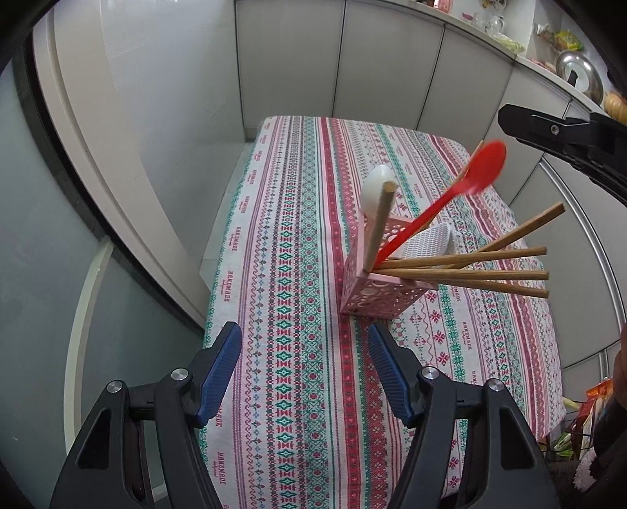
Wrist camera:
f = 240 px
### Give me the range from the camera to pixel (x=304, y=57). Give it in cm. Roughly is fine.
68 cm.

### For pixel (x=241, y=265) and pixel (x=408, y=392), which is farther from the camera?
Pixel (x=241, y=265).

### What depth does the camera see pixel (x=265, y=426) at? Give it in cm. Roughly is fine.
20 cm.

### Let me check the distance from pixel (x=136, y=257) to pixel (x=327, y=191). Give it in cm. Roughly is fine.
31 cm.

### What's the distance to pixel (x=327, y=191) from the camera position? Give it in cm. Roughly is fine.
40 cm.

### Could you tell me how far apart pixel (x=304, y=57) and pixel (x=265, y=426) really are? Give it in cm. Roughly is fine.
108 cm.

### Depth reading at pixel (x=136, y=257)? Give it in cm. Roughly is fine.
20 cm.

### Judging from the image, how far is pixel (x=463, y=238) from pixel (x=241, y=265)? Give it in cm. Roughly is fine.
36 cm.

